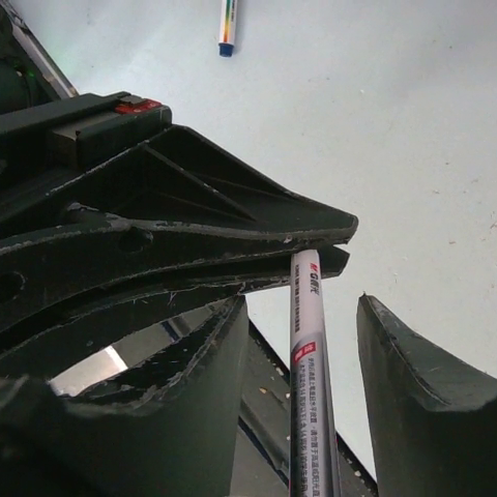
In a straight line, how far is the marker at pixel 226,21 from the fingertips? 0.236 meters
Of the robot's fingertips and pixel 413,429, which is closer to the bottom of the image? pixel 413,429
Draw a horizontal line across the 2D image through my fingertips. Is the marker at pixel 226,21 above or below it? above
